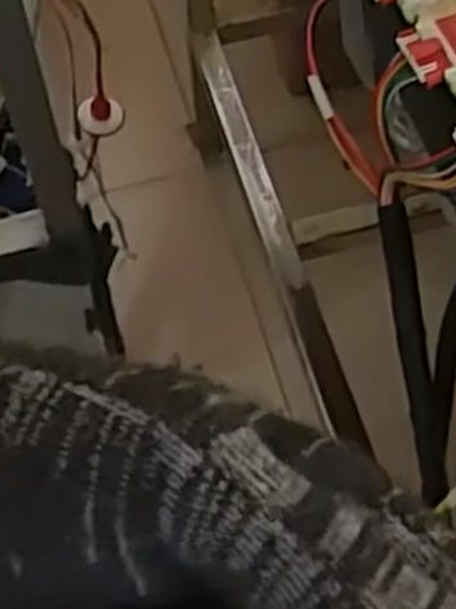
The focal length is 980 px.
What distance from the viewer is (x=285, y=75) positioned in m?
1.207

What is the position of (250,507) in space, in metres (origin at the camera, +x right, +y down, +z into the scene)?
(0.003, 0.032, 0.159)

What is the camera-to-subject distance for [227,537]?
15.9cm

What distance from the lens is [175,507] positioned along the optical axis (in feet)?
0.524

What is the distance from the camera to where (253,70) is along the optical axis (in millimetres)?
1189

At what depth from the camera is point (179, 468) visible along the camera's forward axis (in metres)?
0.160

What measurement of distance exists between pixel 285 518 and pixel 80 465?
3.4 centimetres

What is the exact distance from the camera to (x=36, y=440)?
166mm

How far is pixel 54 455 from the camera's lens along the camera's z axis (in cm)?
16.4

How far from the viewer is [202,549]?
0.526ft

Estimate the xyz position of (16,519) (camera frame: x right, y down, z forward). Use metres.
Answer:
(-0.035, 0.036, 0.168)

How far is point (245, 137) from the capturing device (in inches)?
40.42

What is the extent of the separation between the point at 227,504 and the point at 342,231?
0.812 m

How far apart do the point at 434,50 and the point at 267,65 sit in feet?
2.909

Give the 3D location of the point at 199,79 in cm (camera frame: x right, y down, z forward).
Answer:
(-3.5, -27.6, 118.3)
